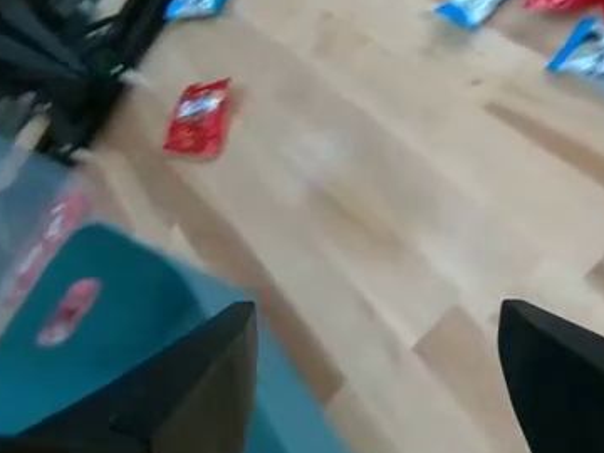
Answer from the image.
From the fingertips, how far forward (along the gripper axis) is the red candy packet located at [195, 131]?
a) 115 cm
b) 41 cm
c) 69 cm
b
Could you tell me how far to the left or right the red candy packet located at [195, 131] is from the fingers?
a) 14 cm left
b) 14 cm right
a
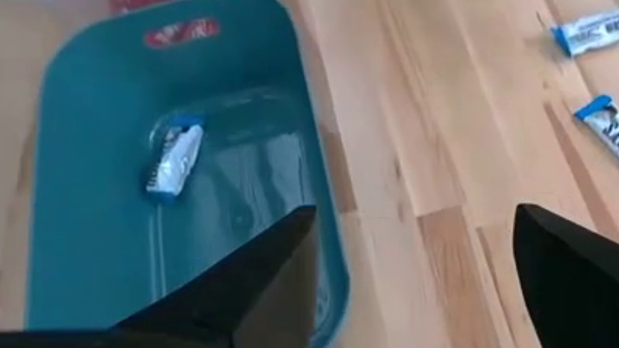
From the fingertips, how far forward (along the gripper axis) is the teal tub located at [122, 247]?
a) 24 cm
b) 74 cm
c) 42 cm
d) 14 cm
a
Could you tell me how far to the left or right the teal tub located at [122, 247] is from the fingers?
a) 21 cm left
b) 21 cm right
a
